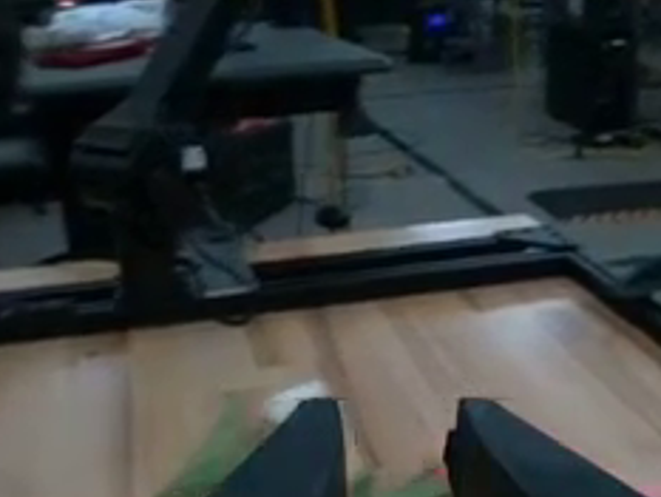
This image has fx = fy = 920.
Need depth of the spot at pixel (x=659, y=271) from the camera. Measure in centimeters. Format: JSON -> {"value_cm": 72.5}
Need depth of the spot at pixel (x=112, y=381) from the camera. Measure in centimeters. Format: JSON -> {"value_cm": 65.3}
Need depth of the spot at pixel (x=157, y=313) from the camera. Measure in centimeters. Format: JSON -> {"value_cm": 74.7}
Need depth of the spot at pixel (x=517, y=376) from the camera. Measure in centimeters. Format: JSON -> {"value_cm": 64.0}
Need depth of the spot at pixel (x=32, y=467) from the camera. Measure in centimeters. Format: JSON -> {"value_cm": 55.2}
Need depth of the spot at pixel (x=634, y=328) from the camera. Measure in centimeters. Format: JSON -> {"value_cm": 70.8}
